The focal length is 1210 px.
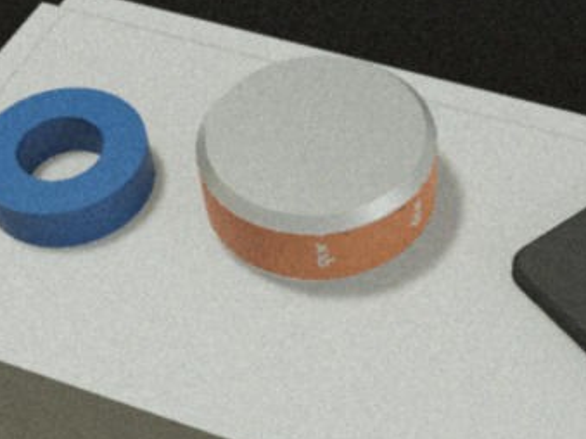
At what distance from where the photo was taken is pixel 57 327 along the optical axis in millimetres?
418

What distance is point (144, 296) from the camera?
0.423m

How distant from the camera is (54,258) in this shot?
43.7 centimetres

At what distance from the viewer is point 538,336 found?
400 mm
